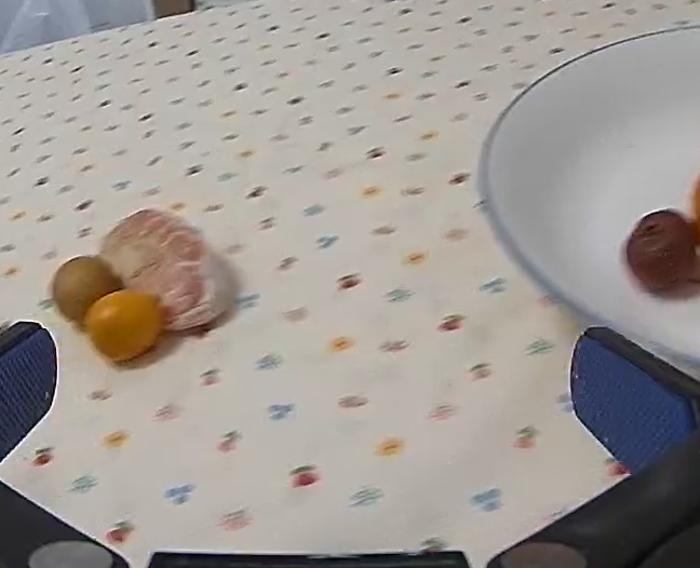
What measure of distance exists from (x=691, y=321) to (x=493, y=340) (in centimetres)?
6.3

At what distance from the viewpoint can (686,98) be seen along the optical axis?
30.5cm

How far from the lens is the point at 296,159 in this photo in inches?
14.33

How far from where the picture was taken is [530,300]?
0.26m

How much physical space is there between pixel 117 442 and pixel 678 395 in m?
0.19

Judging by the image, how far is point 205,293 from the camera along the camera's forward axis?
28.2 centimetres

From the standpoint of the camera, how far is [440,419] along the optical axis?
0.23m

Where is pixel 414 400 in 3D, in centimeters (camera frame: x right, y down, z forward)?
(1.9, 3.5, 24.2)

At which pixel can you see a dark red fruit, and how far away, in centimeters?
(662, 252), 23.5 centimeters

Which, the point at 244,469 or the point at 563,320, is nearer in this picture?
the point at 244,469

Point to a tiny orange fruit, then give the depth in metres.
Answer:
[125,324], 0.269 metres

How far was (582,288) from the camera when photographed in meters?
0.25

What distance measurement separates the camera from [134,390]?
0.27 metres

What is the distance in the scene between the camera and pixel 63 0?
1509 mm

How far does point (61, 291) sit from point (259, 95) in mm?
185

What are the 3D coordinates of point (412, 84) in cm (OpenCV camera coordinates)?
(3.2, -10.1, 40.3)

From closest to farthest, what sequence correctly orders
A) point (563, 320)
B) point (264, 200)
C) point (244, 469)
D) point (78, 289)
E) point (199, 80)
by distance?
point (244, 469)
point (563, 320)
point (78, 289)
point (264, 200)
point (199, 80)

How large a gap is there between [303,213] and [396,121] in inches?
2.99

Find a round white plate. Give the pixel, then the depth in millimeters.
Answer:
(590, 149), 296 millimeters

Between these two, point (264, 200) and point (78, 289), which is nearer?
point (78, 289)

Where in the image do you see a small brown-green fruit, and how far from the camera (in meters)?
(88,286), 0.285 meters
